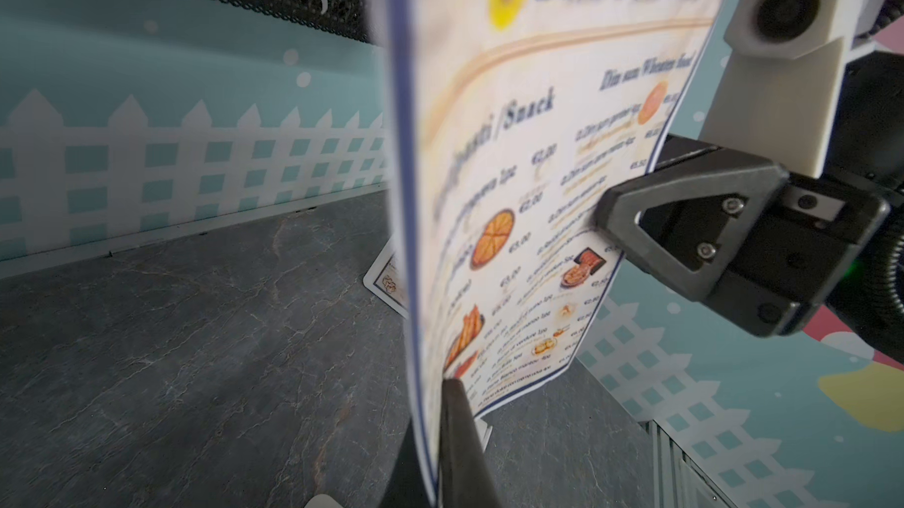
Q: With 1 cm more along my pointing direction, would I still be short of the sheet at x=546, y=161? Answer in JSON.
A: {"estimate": true}
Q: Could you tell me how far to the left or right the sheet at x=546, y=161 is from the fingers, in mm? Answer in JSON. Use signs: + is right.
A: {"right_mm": 30}
